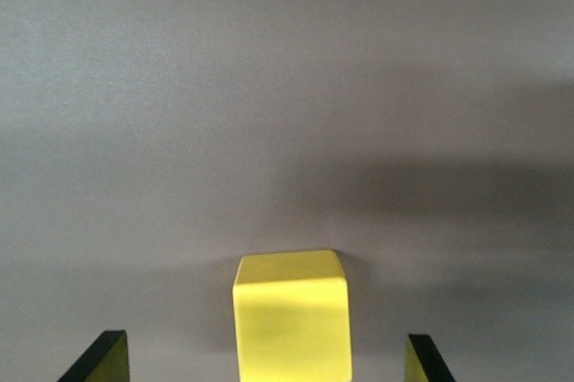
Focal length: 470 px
Lining my fingers up with the block takes a sideways move of 0.6 centimetres right.
Ignoring sideways offset, the block is ahead of the fingertips along the gripper's axis by 4.2 centimetres.
